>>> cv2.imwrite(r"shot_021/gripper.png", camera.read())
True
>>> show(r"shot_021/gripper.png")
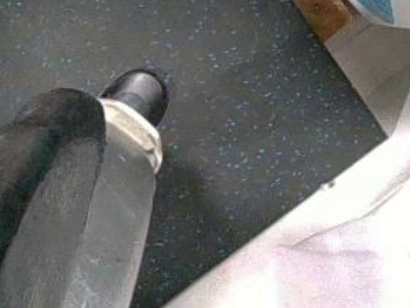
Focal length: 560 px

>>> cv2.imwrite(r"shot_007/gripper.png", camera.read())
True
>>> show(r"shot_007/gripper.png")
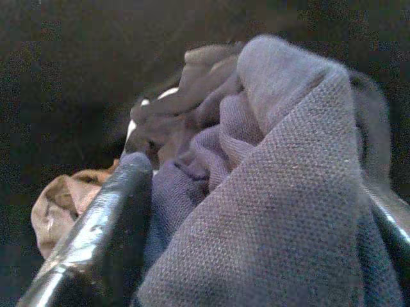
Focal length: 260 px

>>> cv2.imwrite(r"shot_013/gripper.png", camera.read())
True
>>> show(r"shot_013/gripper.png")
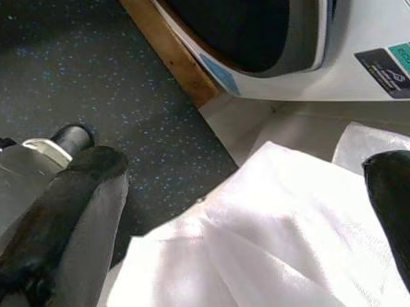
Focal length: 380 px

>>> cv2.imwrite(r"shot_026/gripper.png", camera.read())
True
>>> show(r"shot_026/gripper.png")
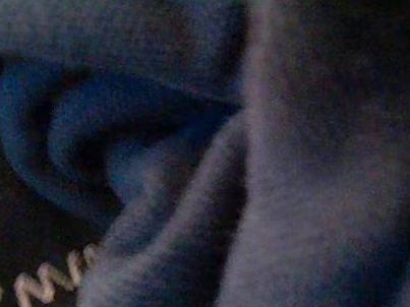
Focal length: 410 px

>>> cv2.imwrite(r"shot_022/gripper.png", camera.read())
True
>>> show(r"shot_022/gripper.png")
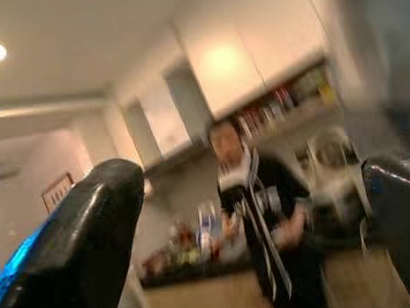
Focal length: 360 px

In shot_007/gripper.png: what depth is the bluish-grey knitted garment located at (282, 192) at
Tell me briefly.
Maybe 2.3 inches.
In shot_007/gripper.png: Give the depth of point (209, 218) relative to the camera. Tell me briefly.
Its depth is about 2.4 inches.
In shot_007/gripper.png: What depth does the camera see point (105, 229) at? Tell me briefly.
Roughly 2.4 inches.
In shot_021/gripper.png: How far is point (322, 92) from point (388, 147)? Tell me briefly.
Approximately 4.2 inches.
